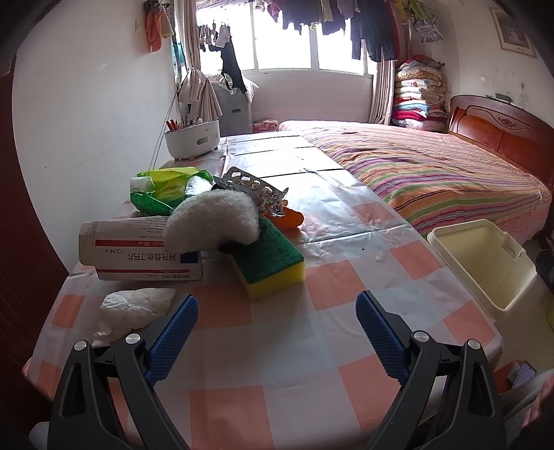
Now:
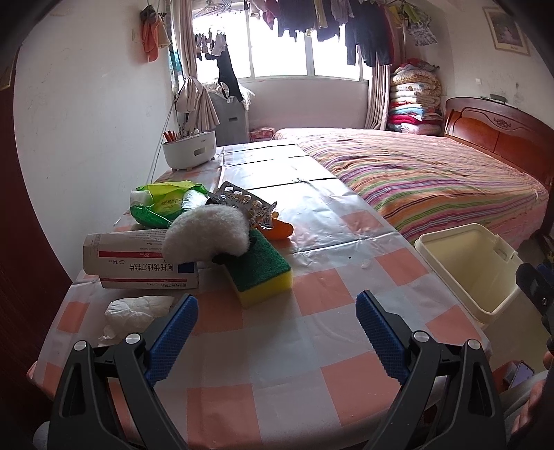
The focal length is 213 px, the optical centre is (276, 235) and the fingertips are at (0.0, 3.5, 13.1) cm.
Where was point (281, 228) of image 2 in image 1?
[292, 216]
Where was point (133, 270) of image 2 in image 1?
[132, 260]
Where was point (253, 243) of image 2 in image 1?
[263, 232]
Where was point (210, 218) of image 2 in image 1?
[217, 203]
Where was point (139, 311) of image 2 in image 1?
[137, 304]
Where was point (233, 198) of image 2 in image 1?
[241, 184]
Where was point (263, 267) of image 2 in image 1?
[274, 257]
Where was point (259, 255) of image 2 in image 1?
[269, 244]
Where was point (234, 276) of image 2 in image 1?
[242, 266]
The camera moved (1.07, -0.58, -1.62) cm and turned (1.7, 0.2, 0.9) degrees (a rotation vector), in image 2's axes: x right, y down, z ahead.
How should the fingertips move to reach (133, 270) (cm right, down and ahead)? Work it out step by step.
In image 1: (132, 260)
Lens distortion: too large to triangulate
Depth ~ 20.2 cm
Right of the camera ~ -16.4 cm
Down from the camera ~ 4.0 cm
Offset = (right, down, depth) - fingertips = (-16.4, 4.0, 20.2) - (0.0, 3.5, 13.1) = (-16.4, 0.5, 7.1) cm
Is that point where the fingertips would close? no
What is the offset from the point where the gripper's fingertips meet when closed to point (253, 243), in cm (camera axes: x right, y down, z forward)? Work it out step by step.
In image 1: (263, 232)
Lens distortion: small
Corrected for the turn = (263, 232) rotated by (-1.7, -0.2, -0.9) degrees = (262, 239)
Shift in x = 262 - 253 = 9 px, too small to triangulate
Depth ~ 24.6 cm
Right of the camera = (x - centre x) * depth / focal length = (253 - 276) * 24.6 / 213 = -2.7 cm
Down from the camera = (y - centre y) * depth / focal length = (243 - 235) * 24.6 / 213 = 0.9 cm
Offset = (right, down, depth) - fingertips = (-2.7, 0.9, 24.6) - (0.0, 3.5, 13.1) = (-2.7, -2.6, 11.5) cm
Is that point where the fingertips would close? no
